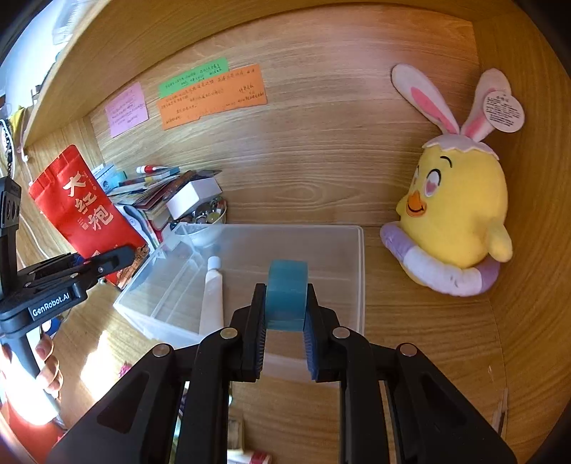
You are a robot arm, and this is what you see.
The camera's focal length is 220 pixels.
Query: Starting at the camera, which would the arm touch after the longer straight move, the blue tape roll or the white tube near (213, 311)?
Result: the white tube
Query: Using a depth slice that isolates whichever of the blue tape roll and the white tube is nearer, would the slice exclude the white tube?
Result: yes
